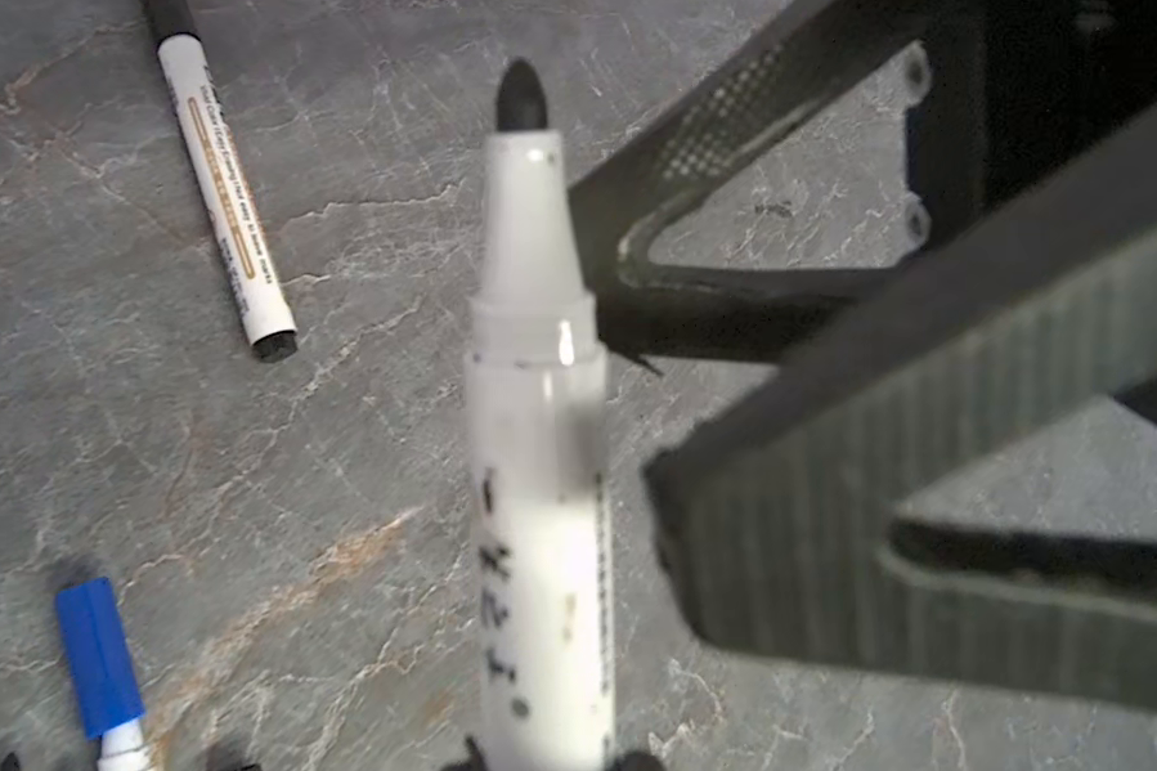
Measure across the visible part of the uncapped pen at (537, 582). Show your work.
Physical size ~ 1.3 cm
Edge pixels: (479, 583), (611, 581)
Apparent size = sqrt((611 - 479)**2 + (583 - 581)**2) = 132 px
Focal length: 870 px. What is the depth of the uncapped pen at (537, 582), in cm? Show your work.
Depth = focal length * physical size / apparent size = 870 * 1.3 / 132 = 8.6 cm
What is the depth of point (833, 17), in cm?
9.9
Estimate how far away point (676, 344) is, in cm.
11.0
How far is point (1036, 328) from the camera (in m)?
0.05
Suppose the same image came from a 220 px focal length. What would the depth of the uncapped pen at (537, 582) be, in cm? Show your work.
Depth = focal length * physical size / apparent size = 220 * 1.3 / 132 = 2.2 cm
